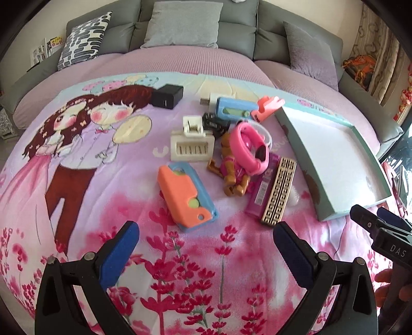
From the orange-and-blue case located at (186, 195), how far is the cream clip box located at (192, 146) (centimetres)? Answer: 6.5 centimetres.
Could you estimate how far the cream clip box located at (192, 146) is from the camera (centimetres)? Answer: 18.3 centimetres.
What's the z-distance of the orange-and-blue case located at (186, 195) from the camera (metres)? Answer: 0.144 metres.
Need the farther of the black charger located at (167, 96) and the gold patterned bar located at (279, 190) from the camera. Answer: The black charger.
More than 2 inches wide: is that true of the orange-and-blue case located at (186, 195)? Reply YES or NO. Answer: NO.
